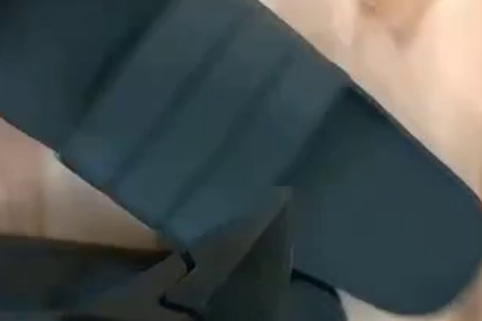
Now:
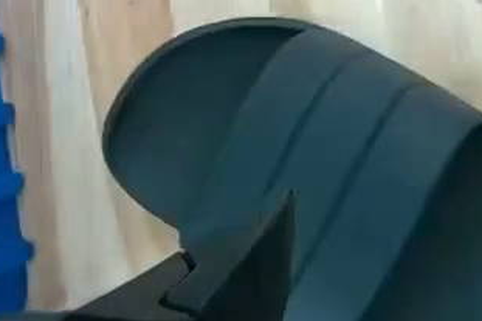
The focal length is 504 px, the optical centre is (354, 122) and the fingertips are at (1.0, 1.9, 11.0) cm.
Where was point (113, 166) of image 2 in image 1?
out of view
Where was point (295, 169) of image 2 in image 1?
[194, 111]
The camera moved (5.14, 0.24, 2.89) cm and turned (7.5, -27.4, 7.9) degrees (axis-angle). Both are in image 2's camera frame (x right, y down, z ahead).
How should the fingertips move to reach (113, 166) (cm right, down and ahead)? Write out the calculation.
In image 1: out of view, so can't triangulate
Depth ≈ 20.6 cm
Right of the camera = (x - centre x) · depth / focal length = (113 - 354) · 20.6 / 504 = -9.9 cm
Down from the camera = (y - centre y) · depth / focal length = (166 - 122) · 20.6 / 504 = 1.8 cm
Offset = (right, down, depth) - fingertips = (-9.9, 1.8, 20.6) - (1.0, 1.9, 11.0) = (-10.9, -0.1, 9.6) cm
If I closed now, would that point be between the fingertips? no
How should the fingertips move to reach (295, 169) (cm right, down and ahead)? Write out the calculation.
In image 1: (194, 111)
Lens distortion: small
Corrected for the turn = (194, 111) rotated by (-7.5, 27.4, -7.9) degrees = (445, 182)
Disparity in x = 445 - 295 = 150 px
Pixels from centre = 445 - 354 = 91 px
Depth = (focal length · move right - pixels from centre · move ahead) / disparity = (504 · 5.14 - 91 · 2.89) / 150 = (2590.56 - 262.99) / 150 = 2327.57 / 150 = 15.5 cm
Right of the camera = (x - centre x) · depth / focal length = (295 - 354) · 15.5 / 504 = -1.8 cm
Down from the camera = (y - centre y) · depth / focal length = (169 - 122) · 15.5 / 504 = 1.4 cm
Offset = (right, down, depth) - fingertips = (-1.8, 1.4, 15.5) - (1.0, 1.9, 11.0) = (-2.8, -0.5, 4.5) cm
If I closed now, would that point be between the fingertips? no
